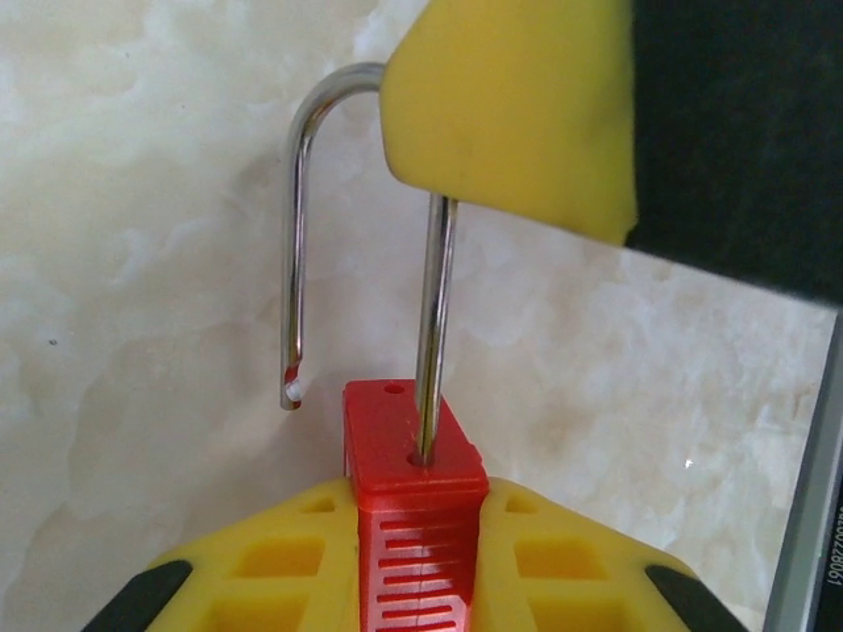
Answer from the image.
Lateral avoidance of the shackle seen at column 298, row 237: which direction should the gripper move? Right
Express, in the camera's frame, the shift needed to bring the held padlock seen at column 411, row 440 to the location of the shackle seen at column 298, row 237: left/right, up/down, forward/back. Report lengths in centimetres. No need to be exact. Left: 2 cm; up: 4 cm; forward: 2 cm
